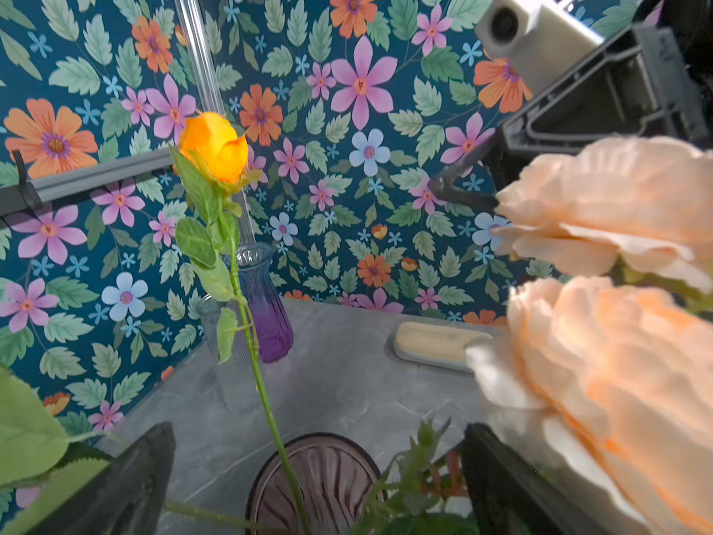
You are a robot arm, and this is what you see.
Which object has the greater depth, the point at (x=171, y=292) or the point at (x=354, y=460)?
Answer: The point at (x=171, y=292)
If I'm looking through this camera, how far away is the point at (x=293, y=318)? Use inches.
Answer: 28.9 inches
Looking at this photo, what's the depth of the point at (x=60, y=257)? Use inches.
Answer: 17.0 inches
Is the point at (x=19, y=246) at a shallower depth than the point at (x=452, y=110)? Answer yes or no.
Answer: Yes
the depth at the point at (x=43, y=333)? Use inches.
Answer: 16.3 inches
What's the spatial distance between the point at (x=293, y=318) and the point at (x=452, y=110)? Use inches.
Answer: 21.0 inches
